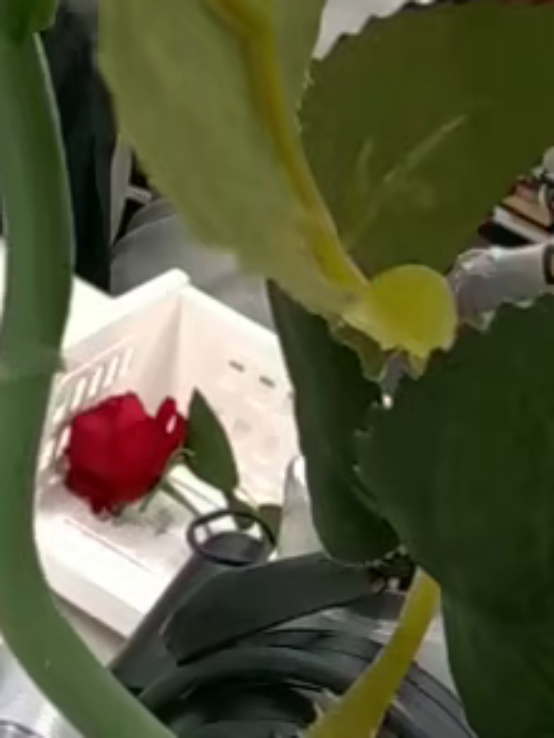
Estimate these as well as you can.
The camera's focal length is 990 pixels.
Compute the depth of the red flower at x=117, y=447 in camera coordinates. No need to be exact. Tell me briefly.
Somewhere near 636 mm.
is the spot at x=162, y=547 further away than 1100 mm from cam
No.
The spot at x=127, y=343 — depth? No need to be exact. Tell me briefly.
I'd say 692 mm.
What's the spatial distance between the red flower at x=117, y=447 and the spot at x=96, y=358? No need to be exact. Tell me briefly.
I get 62 mm.
In this image, is the spot at x=192, y=361 over 400 mm away from the camera?
Yes.
